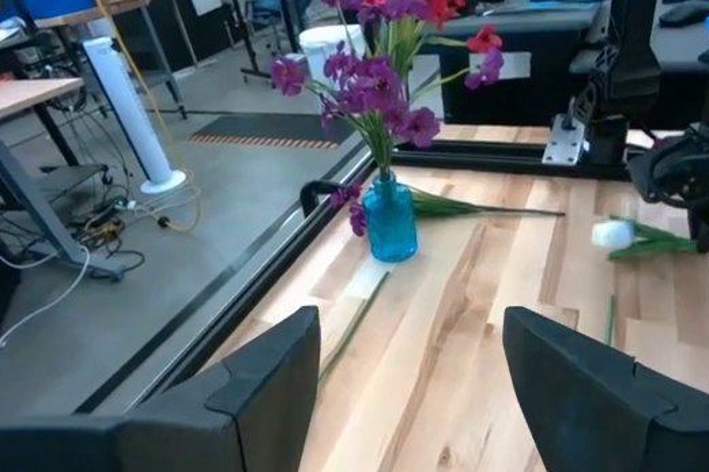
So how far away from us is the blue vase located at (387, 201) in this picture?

about 53.6 cm

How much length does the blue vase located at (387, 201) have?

about 10.9 cm

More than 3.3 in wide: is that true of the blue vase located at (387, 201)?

no

